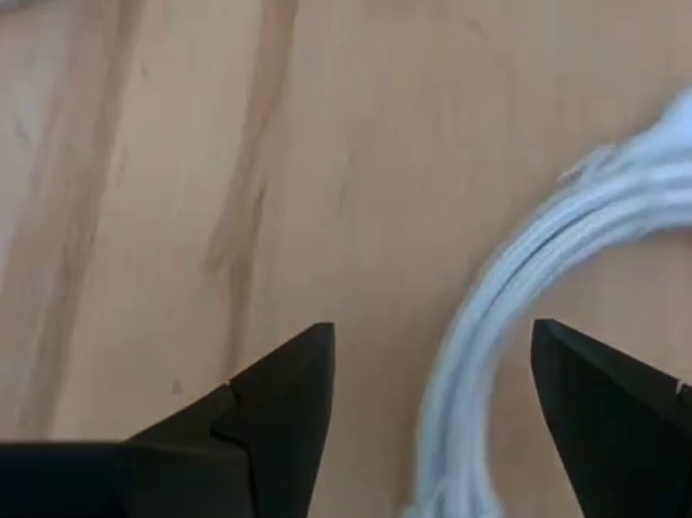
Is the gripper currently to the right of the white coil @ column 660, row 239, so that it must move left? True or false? false
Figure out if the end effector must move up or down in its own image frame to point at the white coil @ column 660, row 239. up
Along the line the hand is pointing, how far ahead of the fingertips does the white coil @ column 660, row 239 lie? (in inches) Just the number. 1.4
